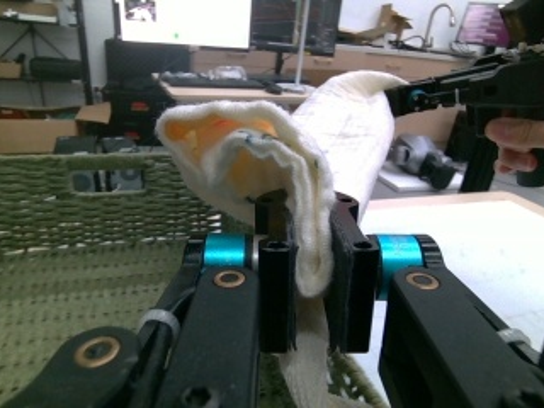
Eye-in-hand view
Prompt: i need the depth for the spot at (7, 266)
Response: 39.0 centimetres.

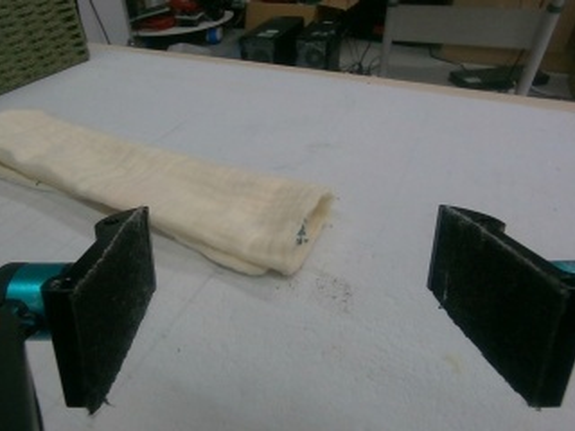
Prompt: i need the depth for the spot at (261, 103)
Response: 40.1 centimetres.

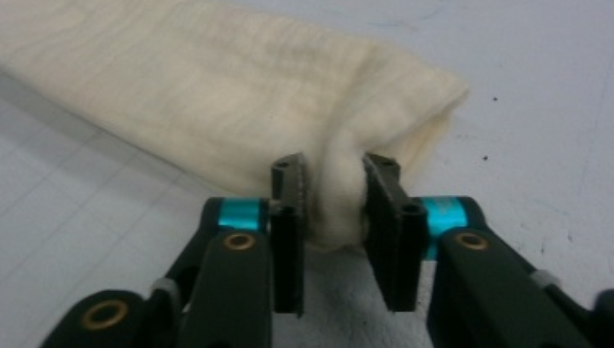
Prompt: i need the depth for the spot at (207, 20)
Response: 12.6 centimetres.

